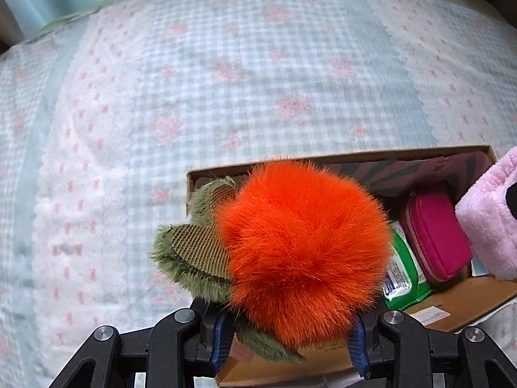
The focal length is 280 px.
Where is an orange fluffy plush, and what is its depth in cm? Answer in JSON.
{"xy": [306, 238], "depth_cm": 8.1}
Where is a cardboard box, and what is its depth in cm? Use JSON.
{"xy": [389, 175], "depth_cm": 26.7}
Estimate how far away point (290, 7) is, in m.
0.42
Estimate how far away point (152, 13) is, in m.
0.41
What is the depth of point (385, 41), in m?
0.41
